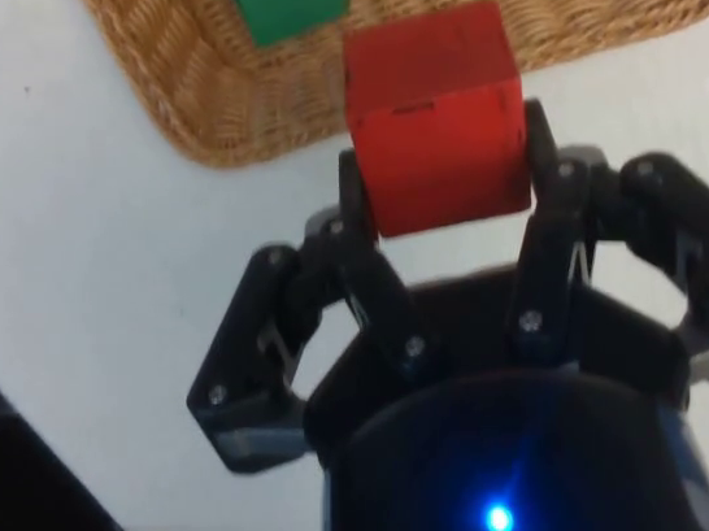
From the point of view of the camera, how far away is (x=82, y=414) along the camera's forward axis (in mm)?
653

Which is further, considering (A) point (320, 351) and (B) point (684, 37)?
(A) point (320, 351)

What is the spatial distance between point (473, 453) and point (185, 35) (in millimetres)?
366

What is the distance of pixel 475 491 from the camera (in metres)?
0.106

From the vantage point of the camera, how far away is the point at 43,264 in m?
0.552

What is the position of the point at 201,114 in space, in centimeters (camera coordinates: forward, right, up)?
(42.8, -8.3, 8.2)

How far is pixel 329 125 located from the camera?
0.415 m

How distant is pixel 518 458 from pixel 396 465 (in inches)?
0.70

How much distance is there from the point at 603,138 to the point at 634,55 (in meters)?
0.054

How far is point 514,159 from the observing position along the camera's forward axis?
7.82 inches

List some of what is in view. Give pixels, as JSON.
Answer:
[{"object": "red block", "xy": [435, 118]}]

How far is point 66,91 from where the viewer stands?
0.471 metres

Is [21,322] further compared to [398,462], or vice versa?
[21,322]

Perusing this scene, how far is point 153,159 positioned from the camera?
1.641ft

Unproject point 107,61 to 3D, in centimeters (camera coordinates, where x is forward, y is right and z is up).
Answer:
(46.0, -14.4, 11.9)

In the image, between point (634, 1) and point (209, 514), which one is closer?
point (634, 1)

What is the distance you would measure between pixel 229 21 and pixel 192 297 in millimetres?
216

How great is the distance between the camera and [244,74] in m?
0.450
